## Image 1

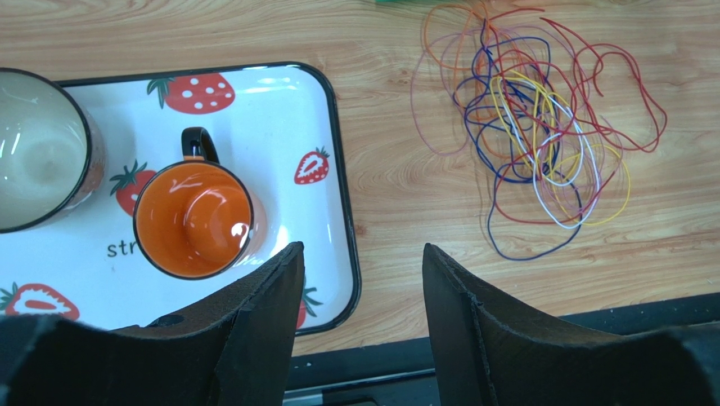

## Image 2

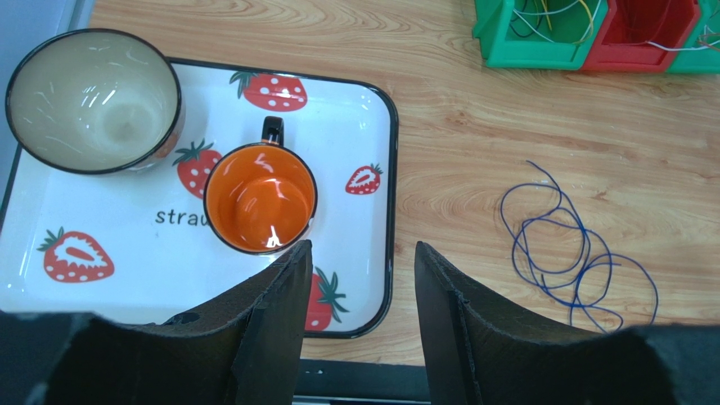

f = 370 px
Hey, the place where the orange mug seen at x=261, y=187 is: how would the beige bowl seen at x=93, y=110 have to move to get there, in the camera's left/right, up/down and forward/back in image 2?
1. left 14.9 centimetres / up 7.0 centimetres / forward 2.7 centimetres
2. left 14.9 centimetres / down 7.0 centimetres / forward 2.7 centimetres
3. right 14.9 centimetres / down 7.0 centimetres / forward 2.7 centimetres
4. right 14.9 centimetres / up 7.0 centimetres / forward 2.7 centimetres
3
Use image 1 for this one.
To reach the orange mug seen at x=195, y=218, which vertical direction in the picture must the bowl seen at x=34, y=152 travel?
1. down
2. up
1
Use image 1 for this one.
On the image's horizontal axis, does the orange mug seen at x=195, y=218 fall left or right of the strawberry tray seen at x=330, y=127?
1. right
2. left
2
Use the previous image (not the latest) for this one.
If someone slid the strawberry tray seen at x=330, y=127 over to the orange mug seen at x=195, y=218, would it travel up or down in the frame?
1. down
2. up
1
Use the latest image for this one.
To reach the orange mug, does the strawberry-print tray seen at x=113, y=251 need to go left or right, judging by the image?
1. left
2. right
2
